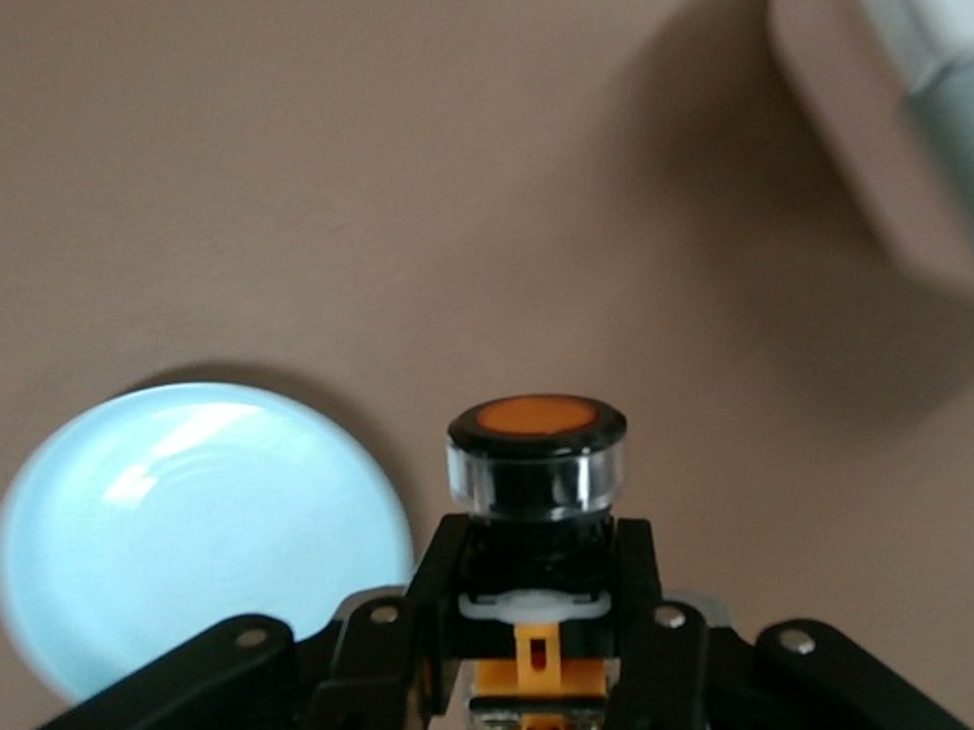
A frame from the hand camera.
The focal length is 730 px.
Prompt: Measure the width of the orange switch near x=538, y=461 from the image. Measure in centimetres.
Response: Something like 3.1 cm.

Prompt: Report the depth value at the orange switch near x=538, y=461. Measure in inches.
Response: Somewhere near 4.9 in.

